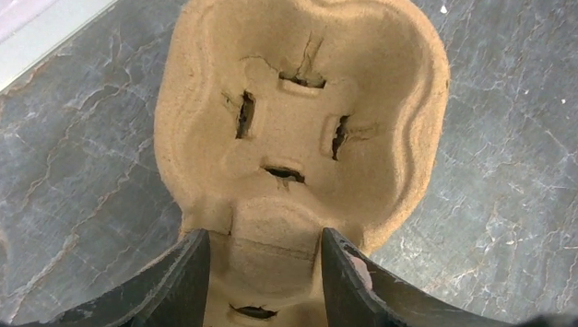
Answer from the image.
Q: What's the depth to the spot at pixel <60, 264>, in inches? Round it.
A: 8 in
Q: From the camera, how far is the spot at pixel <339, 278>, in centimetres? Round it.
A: 11 cm
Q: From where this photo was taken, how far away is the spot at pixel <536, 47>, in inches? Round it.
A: 10 in
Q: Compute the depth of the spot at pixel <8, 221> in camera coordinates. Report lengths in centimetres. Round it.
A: 20 cm
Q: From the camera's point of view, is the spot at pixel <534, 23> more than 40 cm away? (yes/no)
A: no
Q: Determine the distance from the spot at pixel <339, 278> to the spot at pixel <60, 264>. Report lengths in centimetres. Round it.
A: 17 cm
